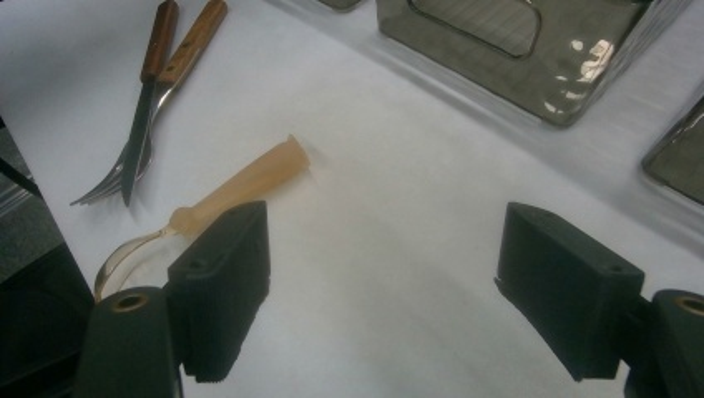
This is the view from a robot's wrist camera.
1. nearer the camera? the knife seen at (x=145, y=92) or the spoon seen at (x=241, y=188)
The spoon
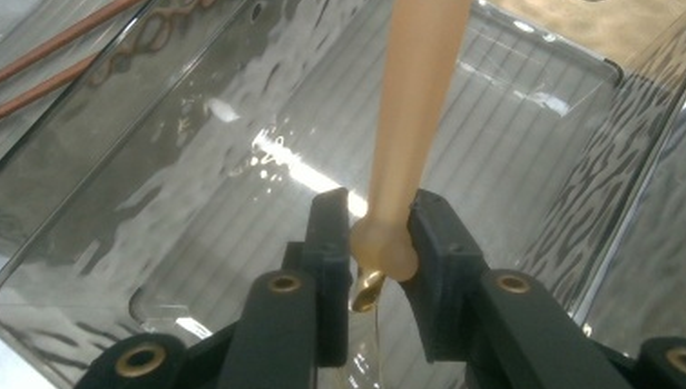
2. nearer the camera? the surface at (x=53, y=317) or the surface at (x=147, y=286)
The surface at (x=53, y=317)
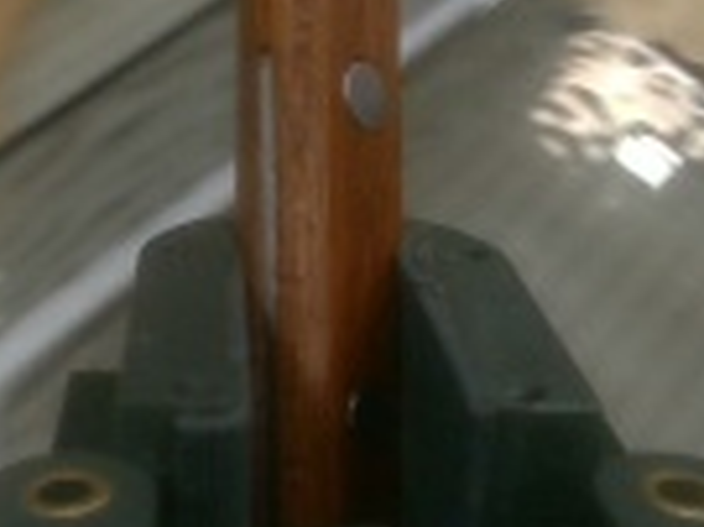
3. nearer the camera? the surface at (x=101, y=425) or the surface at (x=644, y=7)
The surface at (x=101, y=425)
